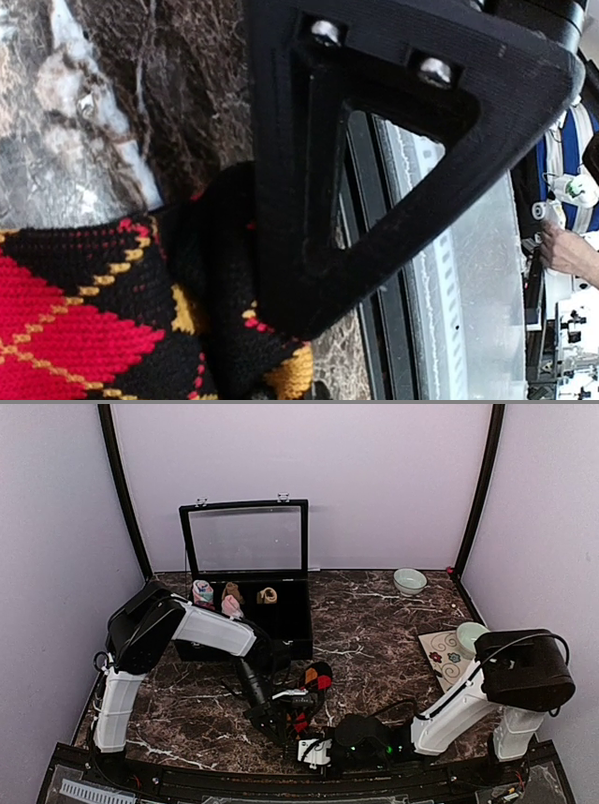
<question>Is the gripper currently to the right of the sock seen at <30, 339>, so that it must move left?</question>
<answer>yes</answer>
<question>wrist view, fingers at the sock seen at <30, 339>, up or down?</question>
<answer>up</answer>
<question>What's the depth of the sock seen at <30, 339> in this frame? Measure in mm. No need to be exact.</question>
<answer>55 millimetres</answer>
